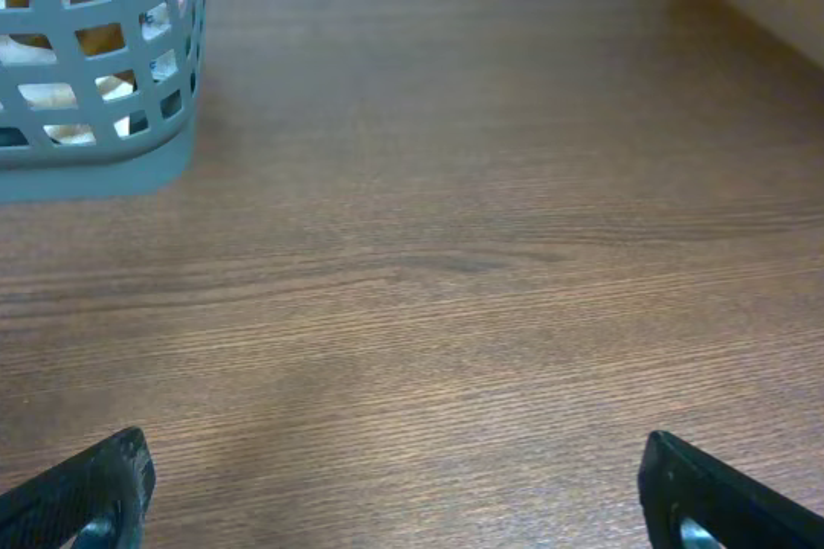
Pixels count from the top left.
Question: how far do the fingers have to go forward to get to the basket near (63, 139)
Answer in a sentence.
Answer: The gripper's remaining advance to be level with the basket near (63, 139) is 18.4 cm.

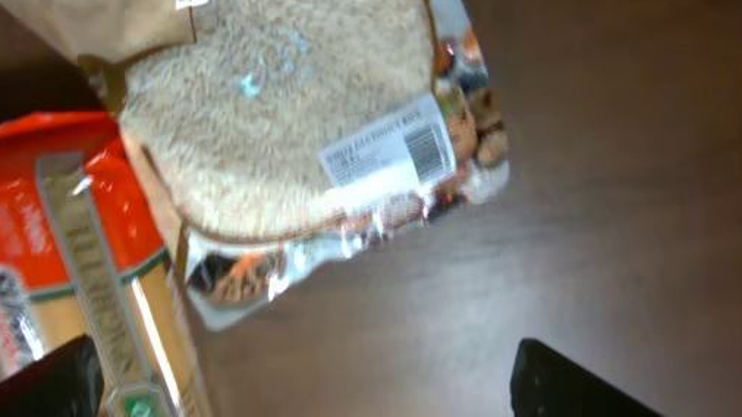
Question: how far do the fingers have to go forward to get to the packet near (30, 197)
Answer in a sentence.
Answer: The gripper's remaining advance to be level with the packet near (30, 197) is 8.4 cm.

